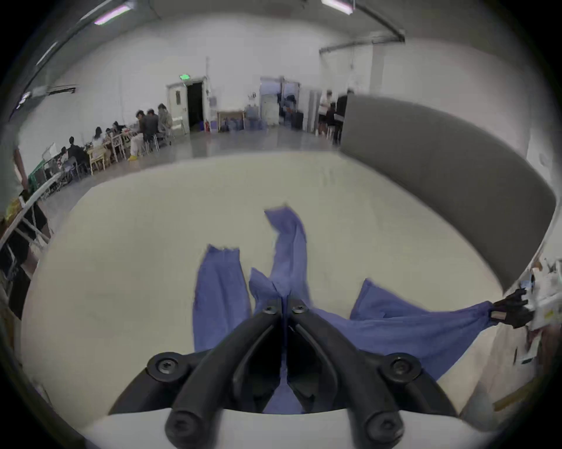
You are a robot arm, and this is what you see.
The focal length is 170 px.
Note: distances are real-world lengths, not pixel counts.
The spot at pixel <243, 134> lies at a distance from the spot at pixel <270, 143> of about 164.7cm.
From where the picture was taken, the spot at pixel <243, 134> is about 480.1cm away.
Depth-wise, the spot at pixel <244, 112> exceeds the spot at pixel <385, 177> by 415.2cm.
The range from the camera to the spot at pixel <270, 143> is 382.5cm.
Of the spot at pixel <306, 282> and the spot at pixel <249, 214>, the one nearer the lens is the spot at pixel <306, 282>.
